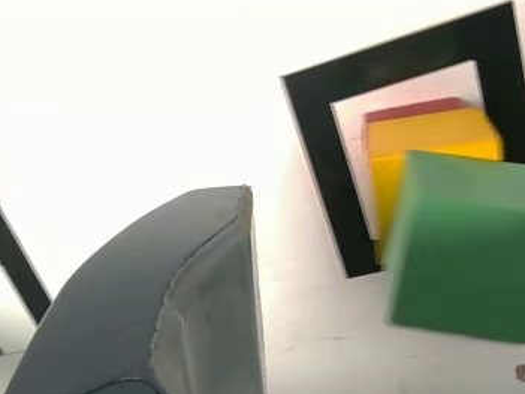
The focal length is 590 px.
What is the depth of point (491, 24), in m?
0.234
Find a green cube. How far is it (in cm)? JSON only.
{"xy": [480, 226], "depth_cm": 14.9}
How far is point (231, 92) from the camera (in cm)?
26.7
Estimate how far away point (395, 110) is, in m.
0.257
